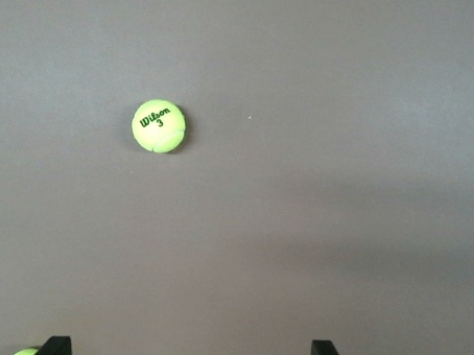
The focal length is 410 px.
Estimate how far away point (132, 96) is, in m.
0.56
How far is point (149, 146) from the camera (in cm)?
52.5
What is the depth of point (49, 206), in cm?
59.4
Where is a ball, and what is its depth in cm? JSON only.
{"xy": [159, 125], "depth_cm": 50.7}
